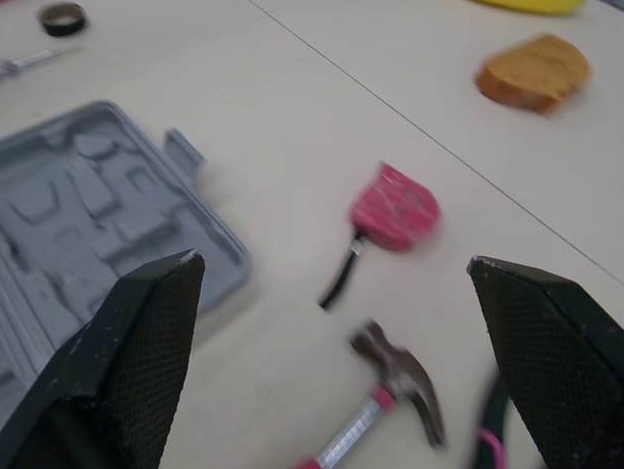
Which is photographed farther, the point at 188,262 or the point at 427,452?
the point at 427,452

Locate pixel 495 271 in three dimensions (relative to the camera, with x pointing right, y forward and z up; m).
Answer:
(0.042, 0.089, -0.008)

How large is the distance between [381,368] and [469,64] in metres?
0.327

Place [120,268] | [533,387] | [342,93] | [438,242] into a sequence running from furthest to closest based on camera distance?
[342,93] > [438,242] > [120,268] > [533,387]

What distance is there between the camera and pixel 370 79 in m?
0.370

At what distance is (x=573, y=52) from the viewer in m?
0.389

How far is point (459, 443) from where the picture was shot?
20.8 centimetres

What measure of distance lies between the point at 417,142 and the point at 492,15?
243 millimetres

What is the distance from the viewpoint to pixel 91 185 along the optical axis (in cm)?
26.6

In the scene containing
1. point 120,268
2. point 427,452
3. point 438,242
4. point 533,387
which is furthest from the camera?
point 438,242

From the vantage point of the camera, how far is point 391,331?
0.239m

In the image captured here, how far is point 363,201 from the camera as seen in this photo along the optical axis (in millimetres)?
275

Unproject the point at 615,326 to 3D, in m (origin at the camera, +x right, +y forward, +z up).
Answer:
(0.050, 0.064, -0.015)

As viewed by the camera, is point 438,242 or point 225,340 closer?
point 225,340

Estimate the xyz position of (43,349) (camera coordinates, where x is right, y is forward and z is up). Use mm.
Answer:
(-139, 200, -60)

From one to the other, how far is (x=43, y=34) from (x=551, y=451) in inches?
18.83

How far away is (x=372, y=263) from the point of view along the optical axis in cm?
26.5

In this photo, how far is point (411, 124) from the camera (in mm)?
343

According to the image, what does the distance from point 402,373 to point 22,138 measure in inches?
12.31

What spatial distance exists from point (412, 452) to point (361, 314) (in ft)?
0.260

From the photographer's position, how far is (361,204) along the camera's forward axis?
27.4 centimetres

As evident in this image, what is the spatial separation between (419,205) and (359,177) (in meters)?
0.052

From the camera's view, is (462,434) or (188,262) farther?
(462,434)
